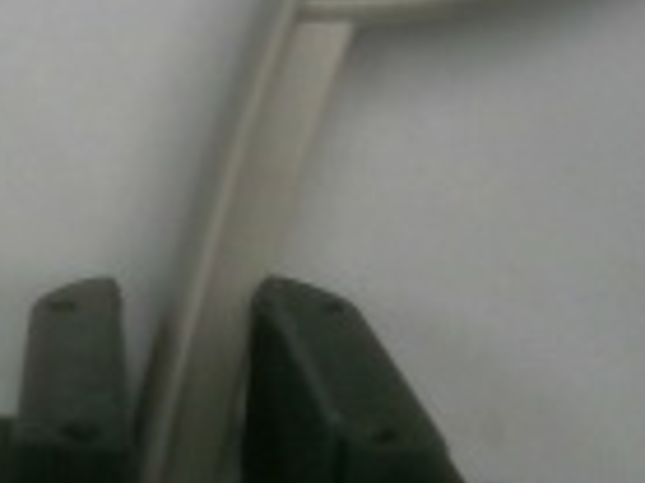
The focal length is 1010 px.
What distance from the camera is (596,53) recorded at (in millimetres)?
125

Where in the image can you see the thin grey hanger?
(271, 132)

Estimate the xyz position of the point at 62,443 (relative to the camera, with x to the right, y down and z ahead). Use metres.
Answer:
(-0.019, 0.014, 0.070)

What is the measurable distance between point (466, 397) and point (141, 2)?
0.190 ft

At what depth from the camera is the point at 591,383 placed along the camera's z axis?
121 mm

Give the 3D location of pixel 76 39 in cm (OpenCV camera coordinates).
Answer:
(-2.8, -2.3, 11.5)

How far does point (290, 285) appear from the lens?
0.095 meters

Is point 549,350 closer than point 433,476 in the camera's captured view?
No

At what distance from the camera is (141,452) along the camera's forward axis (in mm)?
93

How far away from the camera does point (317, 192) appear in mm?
117

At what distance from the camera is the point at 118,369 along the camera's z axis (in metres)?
0.080

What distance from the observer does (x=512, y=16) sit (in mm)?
124

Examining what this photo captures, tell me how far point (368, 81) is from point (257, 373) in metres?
0.043

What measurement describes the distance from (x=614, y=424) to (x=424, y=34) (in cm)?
4.9

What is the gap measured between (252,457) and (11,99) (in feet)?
0.167

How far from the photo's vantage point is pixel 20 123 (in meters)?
0.112

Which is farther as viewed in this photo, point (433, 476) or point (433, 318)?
point (433, 318)
